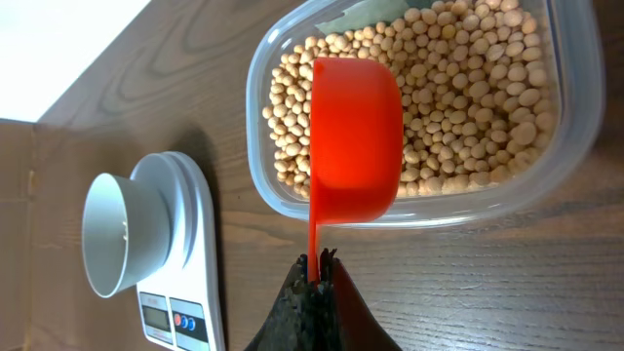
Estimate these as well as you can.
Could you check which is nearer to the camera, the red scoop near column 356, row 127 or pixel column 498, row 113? red scoop near column 356, row 127
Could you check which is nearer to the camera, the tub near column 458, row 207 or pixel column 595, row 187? tub near column 458, row 207
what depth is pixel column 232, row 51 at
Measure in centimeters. 32.8
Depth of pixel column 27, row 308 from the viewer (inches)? 32.9
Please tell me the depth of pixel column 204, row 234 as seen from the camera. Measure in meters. 0.310
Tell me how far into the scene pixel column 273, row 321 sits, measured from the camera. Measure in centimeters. 6.6
